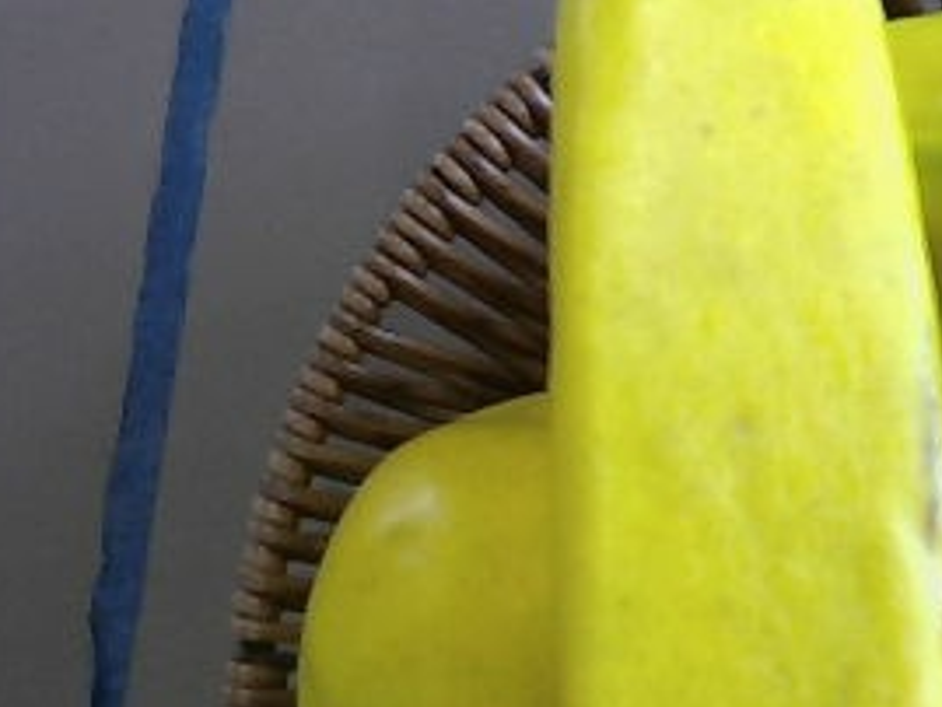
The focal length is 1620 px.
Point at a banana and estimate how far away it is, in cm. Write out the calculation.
Location: (751, 432)
Edge pixels: (555, 415), (940, 403)
Apparent size = sqrt((940 - 555)^2 + (415 - 403)^2) = 385 px
Physical size: about 3.5 cm
Distance = focal length * physical size / apparent size = 1620 * 3.5 / 385 = 14.7 cm
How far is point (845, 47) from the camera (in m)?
0.16
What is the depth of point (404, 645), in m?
0.18
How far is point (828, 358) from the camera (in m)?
0.15
